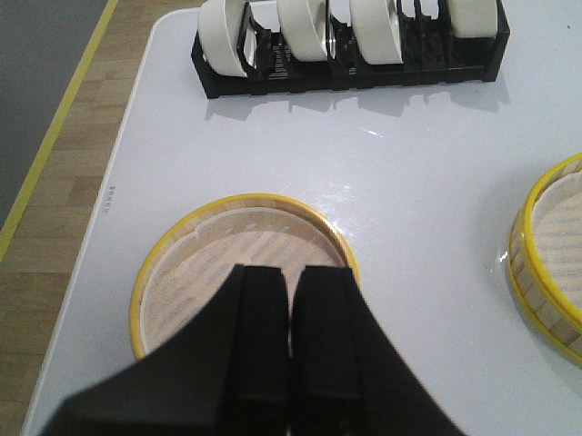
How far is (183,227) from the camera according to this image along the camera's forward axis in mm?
478

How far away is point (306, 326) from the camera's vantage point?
0.090 m

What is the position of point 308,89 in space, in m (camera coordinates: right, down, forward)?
(0.024, -0.154, 0.634)

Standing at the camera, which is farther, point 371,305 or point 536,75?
point 536,75

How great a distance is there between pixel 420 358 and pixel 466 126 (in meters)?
0.297

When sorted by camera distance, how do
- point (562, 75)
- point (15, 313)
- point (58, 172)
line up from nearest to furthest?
point (562, 75) < point (15, 313) < point (58, 172)

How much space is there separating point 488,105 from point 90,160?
1563 millimetres

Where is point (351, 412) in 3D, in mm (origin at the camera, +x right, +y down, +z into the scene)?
(9, 34, 71)

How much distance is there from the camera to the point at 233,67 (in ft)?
2.020

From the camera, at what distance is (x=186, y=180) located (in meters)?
0.582

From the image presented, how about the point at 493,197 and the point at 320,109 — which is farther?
the point at 320,109

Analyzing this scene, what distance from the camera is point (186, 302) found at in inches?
18.33

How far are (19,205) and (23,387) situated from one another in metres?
0.667

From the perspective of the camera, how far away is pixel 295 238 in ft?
1.587

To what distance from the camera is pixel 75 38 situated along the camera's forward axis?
208.5 centimetres

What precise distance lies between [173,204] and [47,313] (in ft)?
3.616

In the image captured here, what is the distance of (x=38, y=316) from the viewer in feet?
4.619

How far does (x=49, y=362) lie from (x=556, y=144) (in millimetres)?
618

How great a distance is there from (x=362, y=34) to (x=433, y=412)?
0.555 metres

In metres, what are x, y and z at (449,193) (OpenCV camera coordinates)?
(0.182, -0.004, 0.516)

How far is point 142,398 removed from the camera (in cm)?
6.5

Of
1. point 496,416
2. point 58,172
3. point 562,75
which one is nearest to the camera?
point 496,416

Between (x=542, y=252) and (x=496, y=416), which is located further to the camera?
(x=542, y=252)
